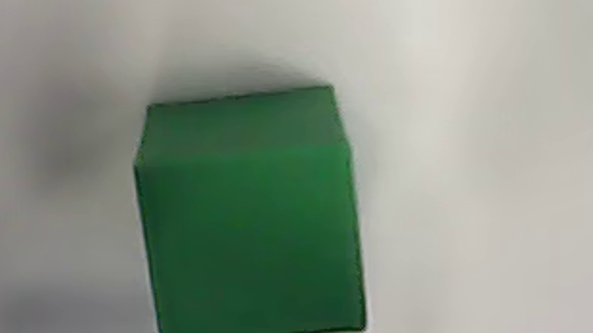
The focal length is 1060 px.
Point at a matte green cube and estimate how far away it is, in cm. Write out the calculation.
Position in the image: (245, 178)
Endpoints: (144, 227), (355, 206)
Apparent size = √((355 - 144)² + (227 - 206)²) = 212 px
Actual size ≈ 2.0 cm
Distance = focal length × actual size / apparent size = 1060 × 2.0 / 212 = 10.0 cm
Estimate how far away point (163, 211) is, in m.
0.101
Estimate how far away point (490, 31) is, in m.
0.115
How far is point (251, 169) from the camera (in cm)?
10.0
